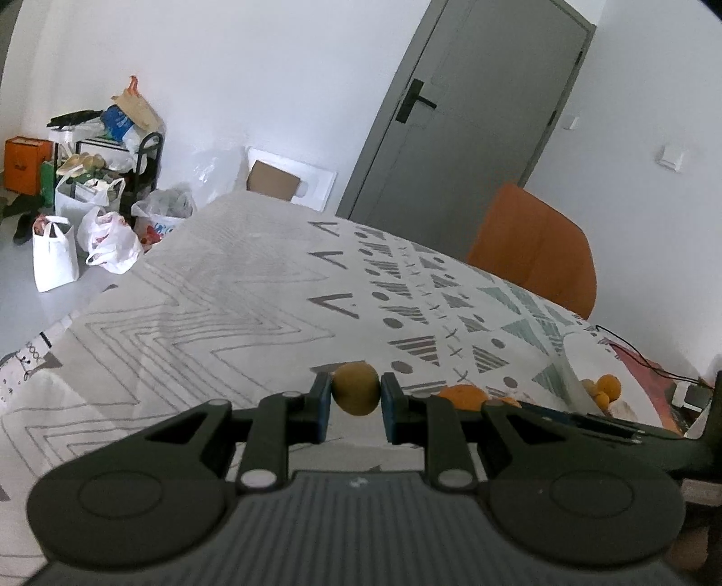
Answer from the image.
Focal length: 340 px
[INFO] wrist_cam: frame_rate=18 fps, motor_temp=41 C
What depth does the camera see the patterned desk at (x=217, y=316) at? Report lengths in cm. 21.1
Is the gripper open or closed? Closed on an object
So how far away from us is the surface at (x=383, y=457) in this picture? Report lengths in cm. 17.3
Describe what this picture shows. A black gripper holds a small round brownish-green fruit over a table with a patterned cover, with orange fruit nearby and a grey door, a brown chair and bags in the background.
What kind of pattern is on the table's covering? Geometric zigzags, triangles and dots
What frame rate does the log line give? 18 fps
